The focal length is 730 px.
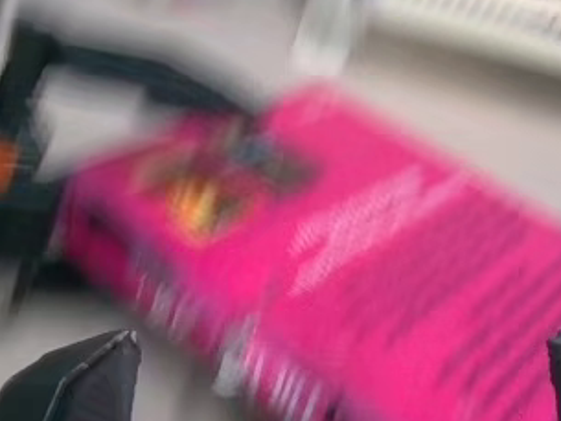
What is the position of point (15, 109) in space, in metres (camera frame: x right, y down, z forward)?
(-0.090, -0.034, 0.250)

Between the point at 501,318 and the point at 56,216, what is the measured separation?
0.158 meters

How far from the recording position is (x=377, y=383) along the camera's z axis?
0.215 meters

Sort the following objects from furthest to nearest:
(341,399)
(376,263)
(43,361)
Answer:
(376,263), (341,399), (43,361)

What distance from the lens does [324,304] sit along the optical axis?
23.7cm

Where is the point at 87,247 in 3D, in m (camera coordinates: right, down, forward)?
(-0.070, 0.014, 0.261)

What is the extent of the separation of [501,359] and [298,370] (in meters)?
0.069

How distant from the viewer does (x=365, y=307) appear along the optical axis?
0.240 meters

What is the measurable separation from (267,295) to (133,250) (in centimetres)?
4.9

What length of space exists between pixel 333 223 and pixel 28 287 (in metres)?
0.117

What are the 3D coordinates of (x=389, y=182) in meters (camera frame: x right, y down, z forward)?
(0.045, -0.011, 0.307)

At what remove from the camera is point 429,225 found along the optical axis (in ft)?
0.943

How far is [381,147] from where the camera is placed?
329 millimetres

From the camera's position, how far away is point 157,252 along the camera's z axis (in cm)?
24.0

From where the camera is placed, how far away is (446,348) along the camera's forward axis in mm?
233

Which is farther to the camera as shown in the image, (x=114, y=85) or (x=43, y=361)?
(x=114, y=85)

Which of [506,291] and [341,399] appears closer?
[341,399]

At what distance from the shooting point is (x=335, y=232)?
27.0cm

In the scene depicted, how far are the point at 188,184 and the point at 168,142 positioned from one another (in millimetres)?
26

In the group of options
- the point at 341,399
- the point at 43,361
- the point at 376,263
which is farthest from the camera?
the point at 376,263

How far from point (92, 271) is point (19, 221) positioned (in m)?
0.038

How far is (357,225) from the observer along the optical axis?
27.6 centimetres

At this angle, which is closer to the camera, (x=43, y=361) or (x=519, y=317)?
(x=43, y=361)
